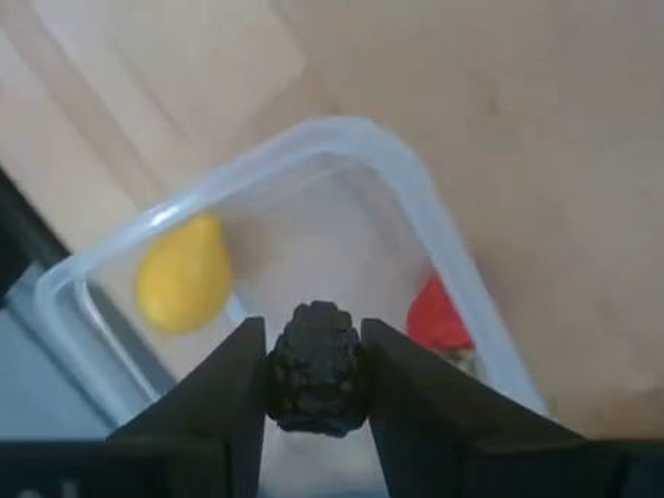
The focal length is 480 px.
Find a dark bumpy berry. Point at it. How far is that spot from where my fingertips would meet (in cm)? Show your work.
Where the fingertips would meet: at (326, 342), depth ~ 10.9 cm
Dark bumpy berry: at (316, 372), depth ~ 9.3 cm
Ahead = object depth - fingertip depth = 9.3 - 10.9 = -1.6 cm
Right of the fingertips ~ -0.4 cm
Down from the fingertips ~ 0.3 cm
Distance = sqrt(ahead**2 + right**2 + down**2) = sqrt((-1.6)**2 + (-0.4)**2 + 0.3**2) = 1.7 cm
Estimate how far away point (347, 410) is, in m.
0.09
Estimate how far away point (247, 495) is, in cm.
6.7
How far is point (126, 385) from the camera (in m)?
0.28
